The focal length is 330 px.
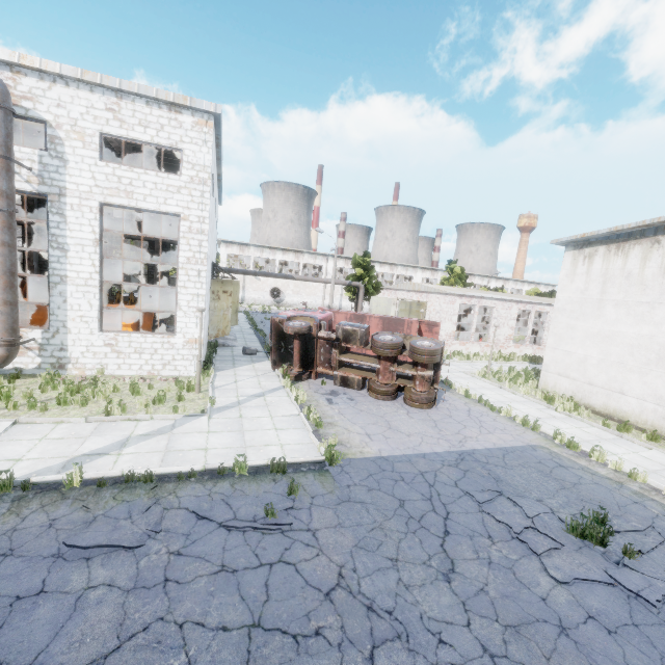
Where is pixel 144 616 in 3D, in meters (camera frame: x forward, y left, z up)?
(4.48, 2.53, -3.83)

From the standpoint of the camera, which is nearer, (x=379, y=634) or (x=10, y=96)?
(x=379, y=634)

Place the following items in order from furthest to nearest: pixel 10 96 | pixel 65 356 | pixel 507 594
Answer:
1. pixel 65 356
2. pixel 10 96
3. pixel 507 594

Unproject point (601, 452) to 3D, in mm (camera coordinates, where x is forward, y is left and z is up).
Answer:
(10477, -8463, -3781)

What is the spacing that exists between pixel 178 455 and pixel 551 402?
636 inches

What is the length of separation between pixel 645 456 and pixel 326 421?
10.9 m

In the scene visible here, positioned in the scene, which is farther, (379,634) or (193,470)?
(193,470)

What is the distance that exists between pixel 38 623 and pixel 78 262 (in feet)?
40.9

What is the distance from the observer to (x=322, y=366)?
15.9m

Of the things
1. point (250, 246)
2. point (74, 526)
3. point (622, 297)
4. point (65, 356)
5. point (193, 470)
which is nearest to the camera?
point (74, 526)

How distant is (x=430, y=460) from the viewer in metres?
9.51

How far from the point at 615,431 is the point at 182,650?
1570 centimetres

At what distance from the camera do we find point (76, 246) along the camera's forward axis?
12.9 metres

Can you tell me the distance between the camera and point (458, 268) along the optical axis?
1813 inches

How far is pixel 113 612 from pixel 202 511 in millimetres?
2051

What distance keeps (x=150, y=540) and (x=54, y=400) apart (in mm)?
8053

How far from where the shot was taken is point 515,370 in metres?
21.9

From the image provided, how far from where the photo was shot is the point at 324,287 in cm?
5378

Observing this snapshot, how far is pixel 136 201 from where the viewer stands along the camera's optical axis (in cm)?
1324

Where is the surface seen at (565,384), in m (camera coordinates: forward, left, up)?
(16.77, -11.76, -2.65)

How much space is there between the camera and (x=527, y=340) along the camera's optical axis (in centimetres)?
3034

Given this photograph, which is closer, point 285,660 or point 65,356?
point 285,660

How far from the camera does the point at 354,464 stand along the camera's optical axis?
349 inches
